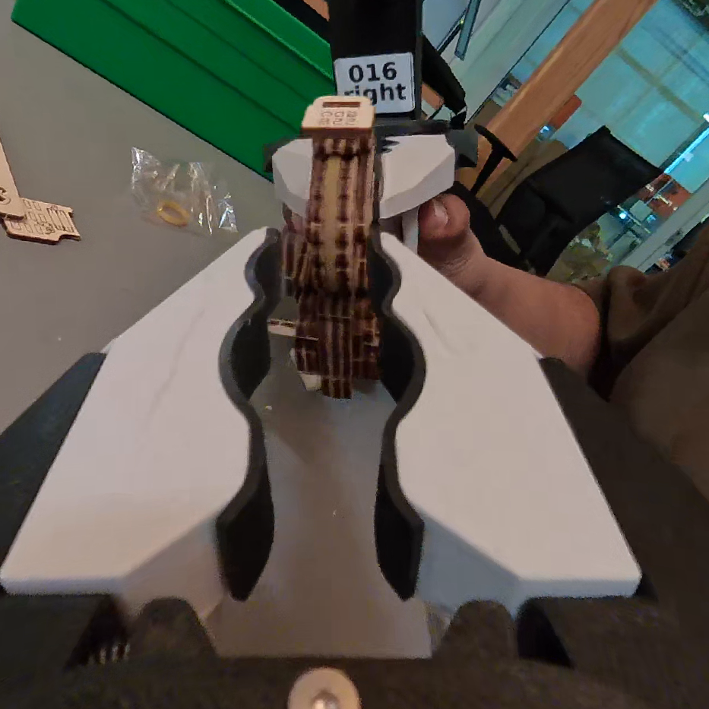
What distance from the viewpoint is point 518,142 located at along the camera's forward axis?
8.731 ft

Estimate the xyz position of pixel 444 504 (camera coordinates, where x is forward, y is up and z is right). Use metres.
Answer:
(0.074, -0.017, 0.010)

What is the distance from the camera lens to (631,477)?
78mm

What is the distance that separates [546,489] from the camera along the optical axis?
0.076 meters

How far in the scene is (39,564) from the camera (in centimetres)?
6.6

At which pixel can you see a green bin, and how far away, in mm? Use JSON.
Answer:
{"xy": [157, 27], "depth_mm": 415}

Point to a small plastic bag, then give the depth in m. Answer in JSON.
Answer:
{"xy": [181, 193], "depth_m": 0.364}

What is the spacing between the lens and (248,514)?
0.242ft

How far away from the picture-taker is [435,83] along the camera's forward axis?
5.397 ft

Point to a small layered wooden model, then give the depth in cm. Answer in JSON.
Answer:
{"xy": [327, 272], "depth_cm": 14.3}

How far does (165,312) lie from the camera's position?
102 mm

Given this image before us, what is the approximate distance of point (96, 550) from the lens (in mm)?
68
